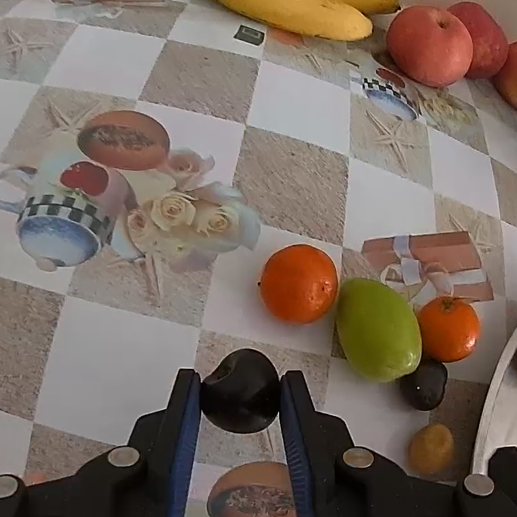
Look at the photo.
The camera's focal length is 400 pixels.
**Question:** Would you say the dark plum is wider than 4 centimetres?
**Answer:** No

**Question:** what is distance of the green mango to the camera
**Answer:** Maybe 17.0 centimetres.

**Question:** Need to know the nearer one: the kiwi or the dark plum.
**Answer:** The dark plum is the nearer one.

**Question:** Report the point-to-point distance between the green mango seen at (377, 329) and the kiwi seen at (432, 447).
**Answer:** approx 7.0 centimetres

